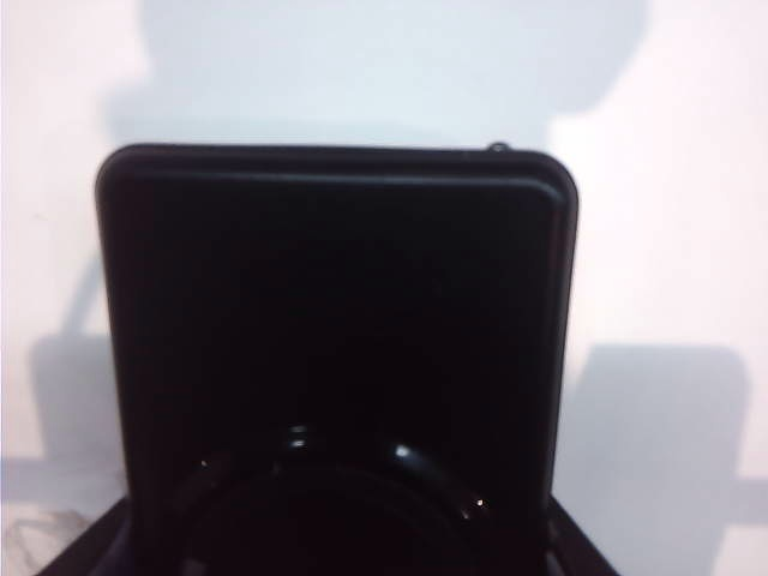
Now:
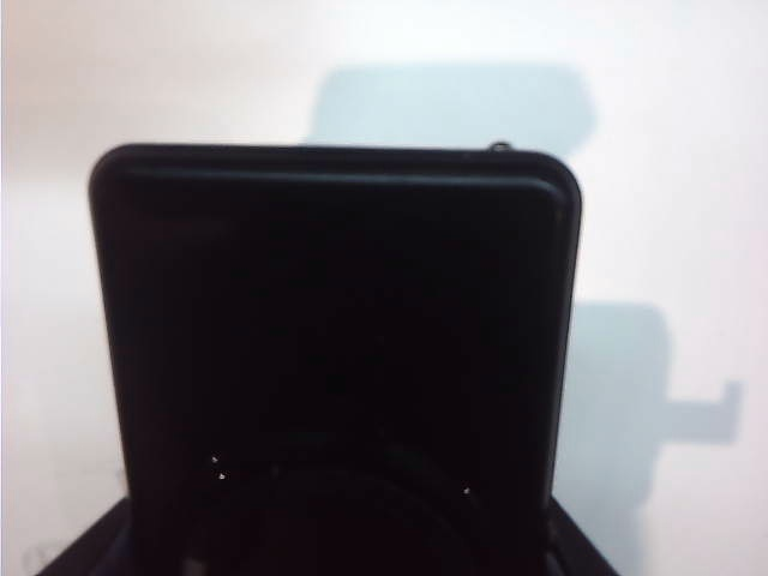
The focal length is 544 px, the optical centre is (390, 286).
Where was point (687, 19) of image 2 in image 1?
out of view
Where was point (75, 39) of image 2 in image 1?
out of view
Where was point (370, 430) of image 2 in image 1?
moved
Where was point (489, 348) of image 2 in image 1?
moved
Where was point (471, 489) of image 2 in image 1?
moved
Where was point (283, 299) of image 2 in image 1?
moved
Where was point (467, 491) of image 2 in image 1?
moved
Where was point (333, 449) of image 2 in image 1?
moved
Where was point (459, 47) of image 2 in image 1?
out of view
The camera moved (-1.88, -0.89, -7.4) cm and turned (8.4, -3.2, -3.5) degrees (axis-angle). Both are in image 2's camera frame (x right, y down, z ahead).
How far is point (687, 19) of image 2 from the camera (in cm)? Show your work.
Match in image 1: out of view, so can't triangulate
Estimated depth ≈ 16.0 cm
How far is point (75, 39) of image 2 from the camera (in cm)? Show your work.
Match in image 1: out of view, so can't triangulate
Estimated depth ≈ 17.7 cm
